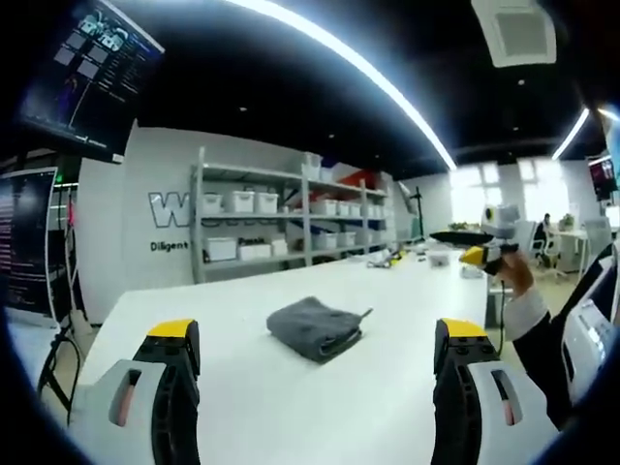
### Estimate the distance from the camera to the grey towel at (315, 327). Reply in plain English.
40.3 cm, roughly.

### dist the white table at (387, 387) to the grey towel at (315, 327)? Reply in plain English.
Around 20.2 cm.

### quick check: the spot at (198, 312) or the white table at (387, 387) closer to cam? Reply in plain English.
Looks like the white table at (387, 387).

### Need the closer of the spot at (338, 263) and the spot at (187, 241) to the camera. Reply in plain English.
It looks like the spot at (338, 263) is nearer.

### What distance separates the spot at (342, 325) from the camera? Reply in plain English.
Approximately 42.1 cm.

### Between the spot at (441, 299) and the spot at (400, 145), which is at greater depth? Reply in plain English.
That would be the spot at (400, 145).

